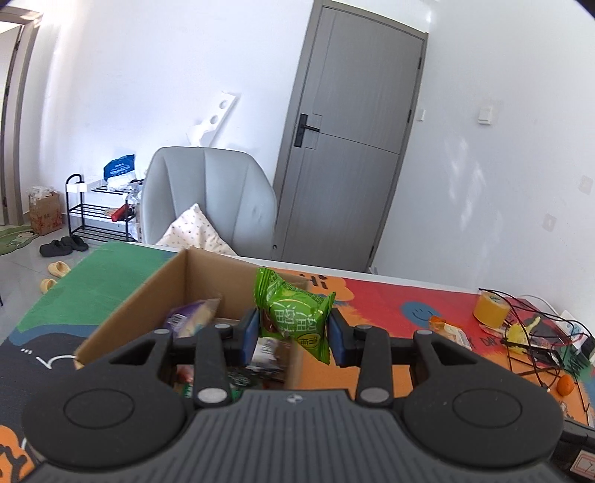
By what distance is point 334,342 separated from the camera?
0.114 m

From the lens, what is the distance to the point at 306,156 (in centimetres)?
176.6

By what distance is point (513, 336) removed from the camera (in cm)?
38.8

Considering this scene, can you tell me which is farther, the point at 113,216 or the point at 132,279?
the point at 113,216

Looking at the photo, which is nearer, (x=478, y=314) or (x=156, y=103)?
(x=478, y=314)

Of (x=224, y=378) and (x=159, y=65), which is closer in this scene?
(x=224, y=378)

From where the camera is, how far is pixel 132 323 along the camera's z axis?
20.6 cm

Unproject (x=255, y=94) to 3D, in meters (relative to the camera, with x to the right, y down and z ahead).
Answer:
(-0.248, -0.998, 1.579)

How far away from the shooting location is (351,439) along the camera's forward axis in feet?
0.149

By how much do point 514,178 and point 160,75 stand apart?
2.089m

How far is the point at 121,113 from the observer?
5.028 ft

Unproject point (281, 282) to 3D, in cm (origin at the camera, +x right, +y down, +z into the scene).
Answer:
(-0.7, 1.8, 14.9)

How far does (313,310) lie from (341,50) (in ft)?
6.300

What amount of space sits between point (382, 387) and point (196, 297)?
29.7cm

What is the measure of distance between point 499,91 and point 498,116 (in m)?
0.127

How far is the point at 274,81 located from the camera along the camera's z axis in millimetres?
1550

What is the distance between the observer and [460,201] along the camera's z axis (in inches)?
44.26
